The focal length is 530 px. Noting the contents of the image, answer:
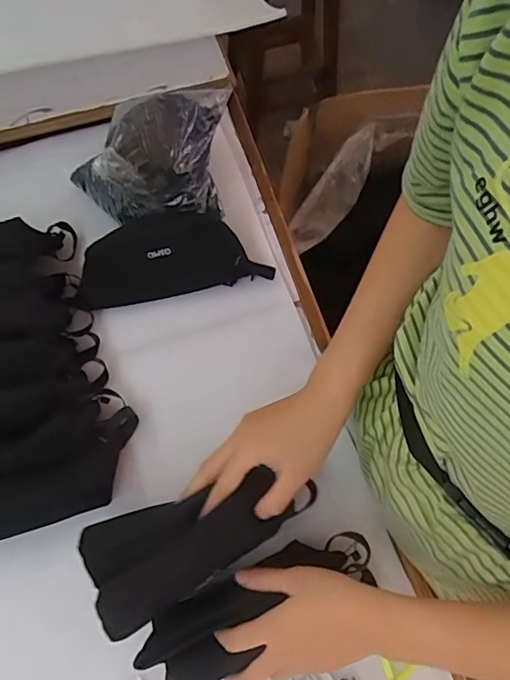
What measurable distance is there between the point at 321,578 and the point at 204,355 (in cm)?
28.5

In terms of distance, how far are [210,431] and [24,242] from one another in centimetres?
30.4

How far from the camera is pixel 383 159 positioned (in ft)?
3.526

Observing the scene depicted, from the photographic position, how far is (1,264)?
58.4 centimetres

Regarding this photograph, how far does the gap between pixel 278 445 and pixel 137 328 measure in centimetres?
27.2

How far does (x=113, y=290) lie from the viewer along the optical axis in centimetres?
62.4

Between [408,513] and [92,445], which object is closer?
[408,513]

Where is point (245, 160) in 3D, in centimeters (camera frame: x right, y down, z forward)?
(-1.4, -24.7, 73.7)

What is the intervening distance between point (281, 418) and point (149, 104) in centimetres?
39.3

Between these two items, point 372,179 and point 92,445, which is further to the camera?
point 372,179

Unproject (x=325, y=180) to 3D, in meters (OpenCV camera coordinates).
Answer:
(0.117, -0.266, 0.894)

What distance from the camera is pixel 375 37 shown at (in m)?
1.799

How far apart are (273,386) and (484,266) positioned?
387 millimetres

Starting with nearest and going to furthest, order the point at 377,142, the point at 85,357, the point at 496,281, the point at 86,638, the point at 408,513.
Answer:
the point at 496,281, the point at 408,513, the point at 86,638, the point at 85,357, the point at 377,142

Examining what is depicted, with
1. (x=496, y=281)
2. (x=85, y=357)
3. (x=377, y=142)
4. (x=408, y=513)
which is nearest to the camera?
(x=496, y=281)

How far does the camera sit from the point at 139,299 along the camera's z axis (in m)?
0.641

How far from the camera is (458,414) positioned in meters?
0.312

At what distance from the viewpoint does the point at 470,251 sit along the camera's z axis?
26.0cm

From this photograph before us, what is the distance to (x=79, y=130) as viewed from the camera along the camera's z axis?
0.719 metres

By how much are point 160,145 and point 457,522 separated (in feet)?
1.564

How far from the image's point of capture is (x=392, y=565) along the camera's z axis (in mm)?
653

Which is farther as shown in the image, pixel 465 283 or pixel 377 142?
pixel 377 142

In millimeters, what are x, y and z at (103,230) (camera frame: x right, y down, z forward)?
(-183, -132, 648)
